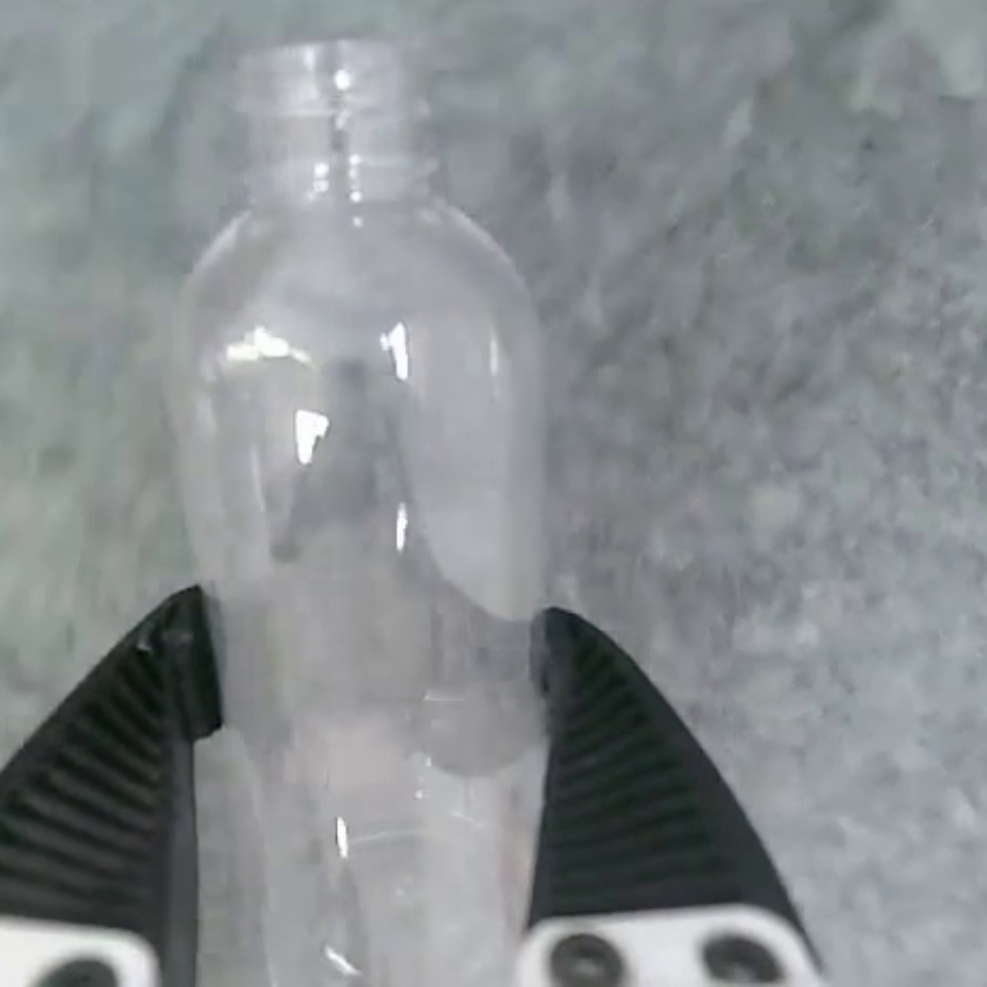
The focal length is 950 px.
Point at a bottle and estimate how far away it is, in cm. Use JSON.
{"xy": [357, 372], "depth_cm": 13.7}
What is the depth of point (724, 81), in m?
0.149
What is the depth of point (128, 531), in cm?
16.0
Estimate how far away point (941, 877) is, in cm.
19.0
